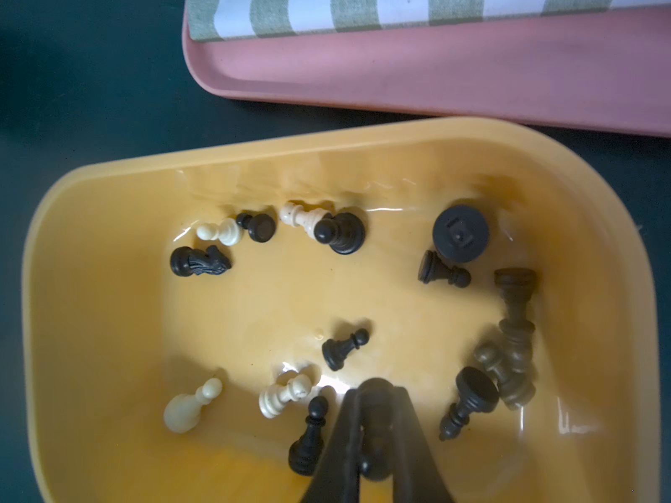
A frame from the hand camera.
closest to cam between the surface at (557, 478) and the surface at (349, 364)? The surface at (557, 478).
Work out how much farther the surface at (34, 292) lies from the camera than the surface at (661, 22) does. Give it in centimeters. 5.5 cm.
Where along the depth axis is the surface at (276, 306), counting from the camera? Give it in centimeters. 18.1 cm.
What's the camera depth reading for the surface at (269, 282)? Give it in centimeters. 18.3 cm.
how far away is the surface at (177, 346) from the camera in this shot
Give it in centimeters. 20.1 cm.
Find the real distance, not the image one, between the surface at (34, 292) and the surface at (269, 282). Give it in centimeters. 10.6 cm.
